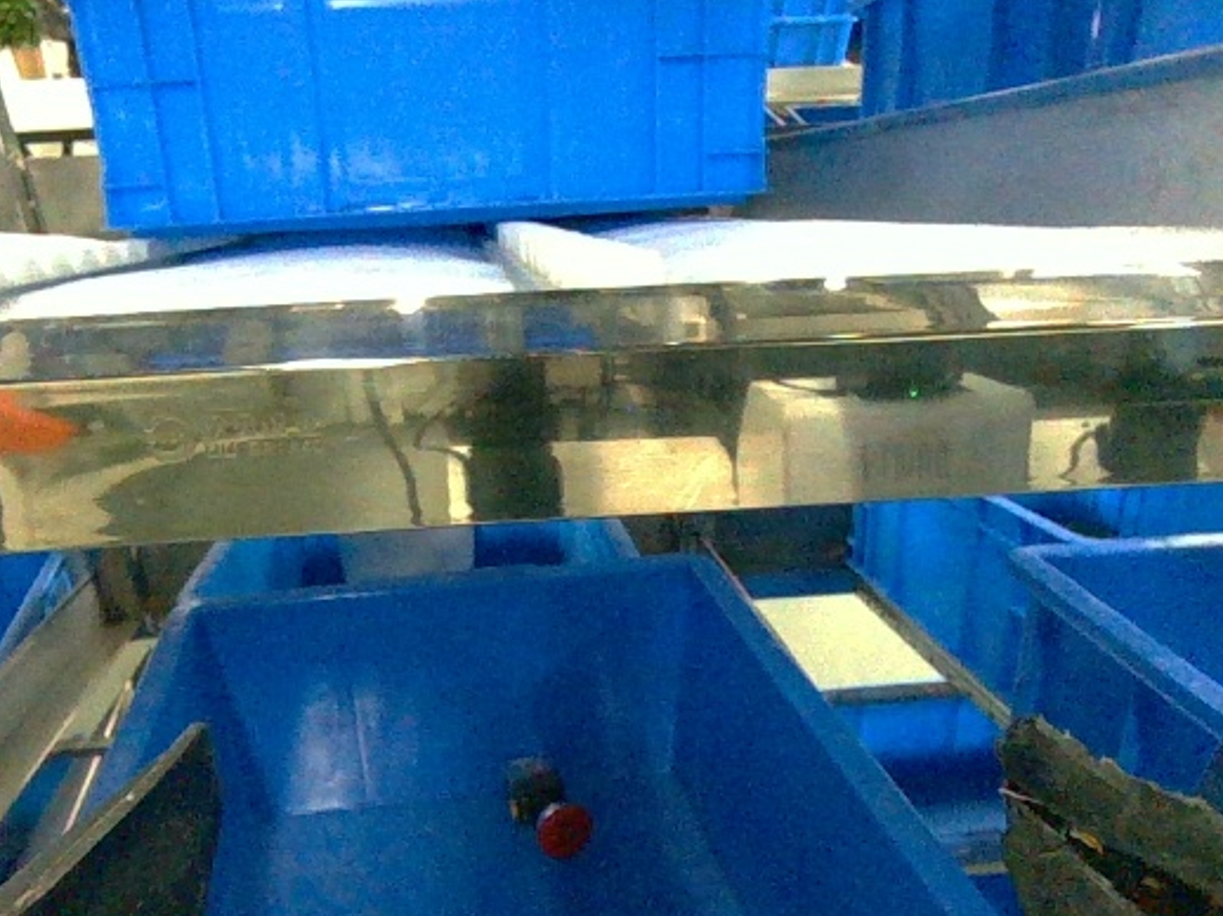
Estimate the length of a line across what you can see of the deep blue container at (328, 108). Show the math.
Physical size ≈ 38.3 cm
Endpoints: (95, 108), (761, 108)
Apparent size = 761 - 95 = 666 px
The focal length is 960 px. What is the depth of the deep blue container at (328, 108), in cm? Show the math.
Distance = focal length * physical size / apparent size = 960 * 38.3 / 666 = 55.2 cm
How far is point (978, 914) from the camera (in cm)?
34.5
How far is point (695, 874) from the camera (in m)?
0.60
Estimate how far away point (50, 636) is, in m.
0.92
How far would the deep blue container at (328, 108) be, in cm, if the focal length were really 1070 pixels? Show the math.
Distance = focal length * physical size / apparent size = 1070 * 38.3 / 666 = 61.5 cm
